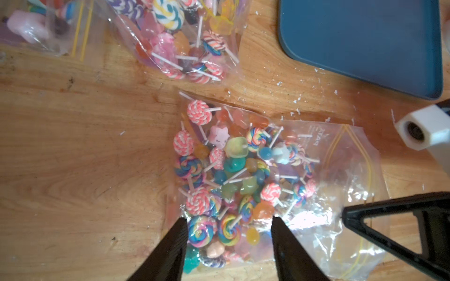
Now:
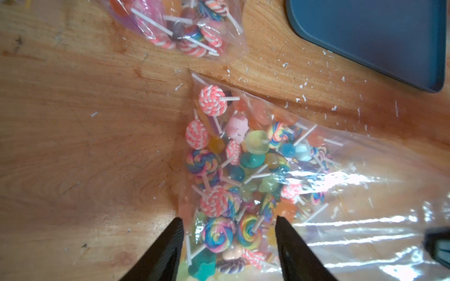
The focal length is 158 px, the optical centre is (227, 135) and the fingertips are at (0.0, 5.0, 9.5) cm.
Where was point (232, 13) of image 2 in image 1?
[230, 48]
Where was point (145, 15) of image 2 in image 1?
[162, 56]
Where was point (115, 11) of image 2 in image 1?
[139, 55]
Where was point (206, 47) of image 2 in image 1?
[210, 75]
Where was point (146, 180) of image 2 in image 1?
[162, 186]
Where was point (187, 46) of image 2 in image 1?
[194, 76]
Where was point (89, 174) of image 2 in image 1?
[118, 180]
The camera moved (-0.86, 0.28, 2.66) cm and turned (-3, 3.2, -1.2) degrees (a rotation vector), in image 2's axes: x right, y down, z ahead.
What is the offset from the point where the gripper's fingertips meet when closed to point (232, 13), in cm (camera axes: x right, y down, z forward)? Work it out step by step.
In image 1: (230, 48)
Lens distortion: small
Without the rotation = (230, 48) rotated by (3, -3.2, 1.2) degrees = (223, 37)
Shift in y = 37 - 13 = 24 px
Pixels from centre = 37 - 135 = -98 px
Depth = (focal length × move down - pixels from centre × move ahead) / shift = (158 × 0.28 - (-98) × 2.66) / 24 = (44.24 - (-260.68)) / 24 = 304.92 / 24 = 12.7 cm
Right of the camera ≈ 0.4 cm
Down from the camera ≈ -9.3 cm
Offset = (right, down, depth) - fingertips = (0.4, -9.3, 12.7) - (0.0, 5.0, 9.5) = (0.4, -14.3, 3.2) cm
Between the fingers? no
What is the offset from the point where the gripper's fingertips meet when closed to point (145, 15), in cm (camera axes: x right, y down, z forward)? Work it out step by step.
In image 1: (162, 56)
Lens distortion: small
Without the rotation = (162, 56) rotated by (3, -3.2, 1.2) degrees = (151, 42)
Shift in y = 42 - 15 = 27 px
Pixels from centre = 42 - 135 = -93 px
Depth = (focal length × move down - pixels from centre × move ahead) / shift = (158 × 0.28 - (-93) × 2.66) / 27 = (44.24 - (-247.38)) / 27 = 291.62 / 27 = 10.8 cm
Right of the camera ≈ -5.6 cm
Down from the camera ≈ -7.8 cm
Offset = (right, down, depth) - fingertips = (-5.6, -7.8, 10.8) - (0.0, 5.0, 9.5) = (-5.6, -12.8, 1.3) cm
Between the fingers? no
